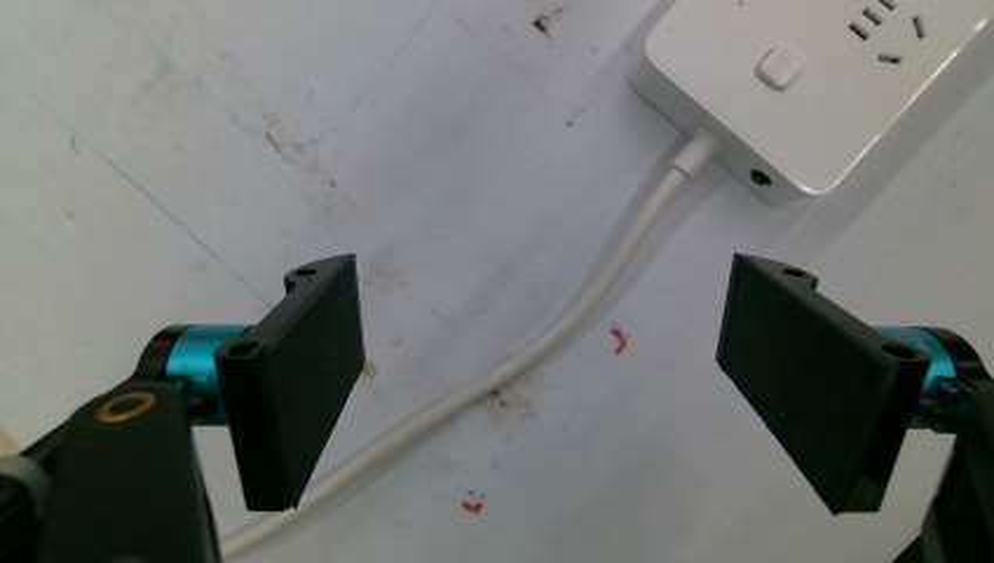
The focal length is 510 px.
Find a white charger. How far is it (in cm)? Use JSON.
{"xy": [824, 83], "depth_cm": 17.7}
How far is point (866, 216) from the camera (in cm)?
20.5
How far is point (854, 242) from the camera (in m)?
0.205
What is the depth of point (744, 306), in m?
0.109
